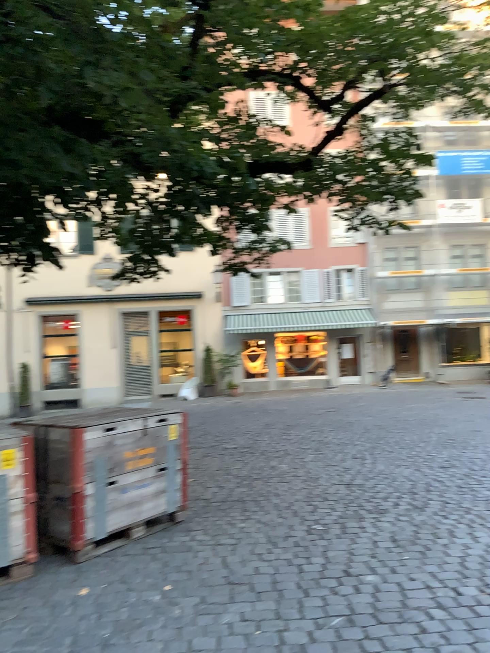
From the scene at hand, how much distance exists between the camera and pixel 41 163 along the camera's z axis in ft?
14.1

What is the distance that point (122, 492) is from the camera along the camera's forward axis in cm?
417

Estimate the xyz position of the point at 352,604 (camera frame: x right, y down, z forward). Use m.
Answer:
(0.61, 1.60, 3.05)

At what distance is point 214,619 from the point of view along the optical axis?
2.92m

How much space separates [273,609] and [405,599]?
76 cm

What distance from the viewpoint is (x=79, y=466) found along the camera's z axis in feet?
12.9

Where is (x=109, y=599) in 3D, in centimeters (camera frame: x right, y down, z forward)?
(-79, 164, 319)

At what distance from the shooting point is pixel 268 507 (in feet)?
15.8

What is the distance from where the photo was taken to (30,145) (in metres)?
4.00

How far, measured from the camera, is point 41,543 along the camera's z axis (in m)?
4.03

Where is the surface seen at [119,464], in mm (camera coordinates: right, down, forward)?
(-944, 1104, 4152)

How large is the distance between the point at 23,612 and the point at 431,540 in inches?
108

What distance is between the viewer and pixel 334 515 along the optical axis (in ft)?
15.0

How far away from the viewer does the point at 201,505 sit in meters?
4.94
